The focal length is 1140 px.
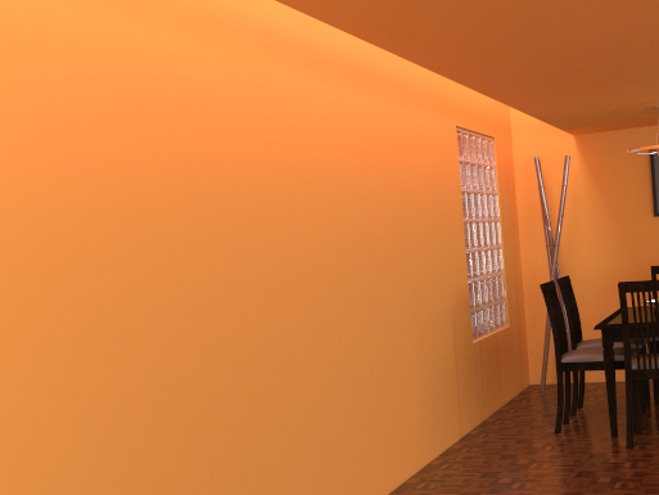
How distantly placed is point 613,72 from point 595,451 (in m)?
1.79

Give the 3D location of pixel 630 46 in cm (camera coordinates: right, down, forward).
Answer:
(110, -73, 433)

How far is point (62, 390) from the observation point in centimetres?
262

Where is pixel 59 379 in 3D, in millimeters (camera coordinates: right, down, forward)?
(-631, 308, 2619)

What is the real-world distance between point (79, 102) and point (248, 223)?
1.02 m

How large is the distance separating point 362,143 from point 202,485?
2.10 meters

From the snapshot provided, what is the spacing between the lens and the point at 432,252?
5.89 meters

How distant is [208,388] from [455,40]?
1.42 meters

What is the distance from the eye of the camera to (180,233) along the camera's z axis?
10.7 feet

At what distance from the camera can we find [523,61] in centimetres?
441

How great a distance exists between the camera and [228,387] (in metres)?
3.47

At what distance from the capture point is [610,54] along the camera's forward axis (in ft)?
14.7

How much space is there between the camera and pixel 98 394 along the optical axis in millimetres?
2771

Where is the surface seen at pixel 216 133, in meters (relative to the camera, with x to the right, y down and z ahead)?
(-0.35, -0.35, 3.56)

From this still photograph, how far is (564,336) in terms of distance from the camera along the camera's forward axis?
20.7 feet

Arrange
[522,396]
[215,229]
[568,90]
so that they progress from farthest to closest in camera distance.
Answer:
1. [522,396]
2. [568,90]
3. [215,229]

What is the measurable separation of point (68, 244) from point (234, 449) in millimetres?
1047

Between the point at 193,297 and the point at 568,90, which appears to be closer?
the point at 193,297

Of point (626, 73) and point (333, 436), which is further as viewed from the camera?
point (626, 73)

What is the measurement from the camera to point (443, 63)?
4280 millimetres

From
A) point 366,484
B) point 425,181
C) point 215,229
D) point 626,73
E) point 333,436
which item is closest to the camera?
point 215,229

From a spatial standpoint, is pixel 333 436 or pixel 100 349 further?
pixel 333 436

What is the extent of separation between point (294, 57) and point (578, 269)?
14.1 ft
